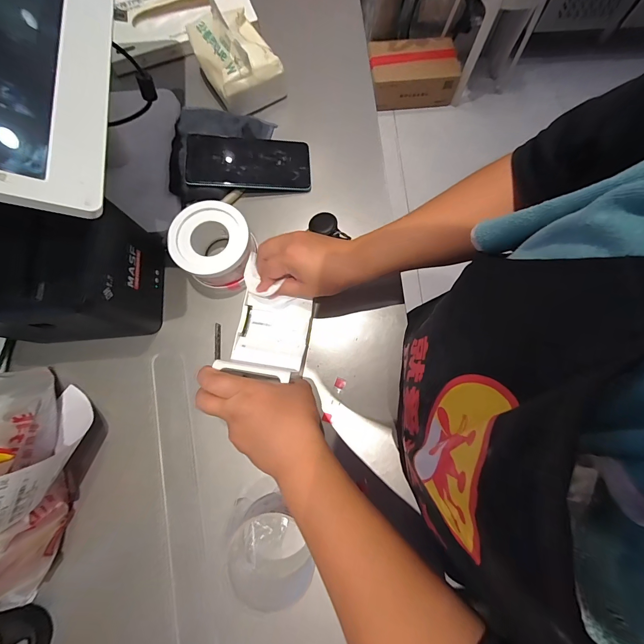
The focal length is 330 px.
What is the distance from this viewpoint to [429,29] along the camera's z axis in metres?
1.333

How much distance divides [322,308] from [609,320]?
30.4cm

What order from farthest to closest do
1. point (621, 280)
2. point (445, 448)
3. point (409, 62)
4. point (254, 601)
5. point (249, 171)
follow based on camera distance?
point (409, 62) → point (249, 171) → point (254, 601) → point (445, 448) → point (621, 280)

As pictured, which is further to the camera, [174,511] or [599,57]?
[599,57]

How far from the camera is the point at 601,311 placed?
140mm

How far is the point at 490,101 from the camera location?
56.59 inches

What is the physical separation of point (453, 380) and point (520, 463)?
0.107 meters

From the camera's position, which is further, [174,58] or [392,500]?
[174,58]

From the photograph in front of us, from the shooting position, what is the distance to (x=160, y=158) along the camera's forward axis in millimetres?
441

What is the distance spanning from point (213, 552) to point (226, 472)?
79mm

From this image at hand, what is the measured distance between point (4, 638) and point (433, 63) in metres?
1.865

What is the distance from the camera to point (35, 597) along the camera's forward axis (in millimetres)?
373

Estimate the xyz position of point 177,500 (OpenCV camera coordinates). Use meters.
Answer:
(-0.156, 0.195, 0.373)

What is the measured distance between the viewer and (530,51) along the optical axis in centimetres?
139.4

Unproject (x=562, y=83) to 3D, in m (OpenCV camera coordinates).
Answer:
(1.116, -1.105, 1.403)

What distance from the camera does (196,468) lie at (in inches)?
15.14

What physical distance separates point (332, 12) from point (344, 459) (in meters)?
0.749

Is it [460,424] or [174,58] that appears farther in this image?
[174,58]

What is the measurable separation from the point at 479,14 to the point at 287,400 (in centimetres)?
189.5

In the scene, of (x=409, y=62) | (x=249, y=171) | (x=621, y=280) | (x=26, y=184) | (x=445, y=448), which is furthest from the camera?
(x=409, y=62)

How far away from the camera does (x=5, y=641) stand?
34.2 cm

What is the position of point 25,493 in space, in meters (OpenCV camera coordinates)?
(-0.249, 0.144, 0.295)

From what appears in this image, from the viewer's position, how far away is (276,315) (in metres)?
0.399
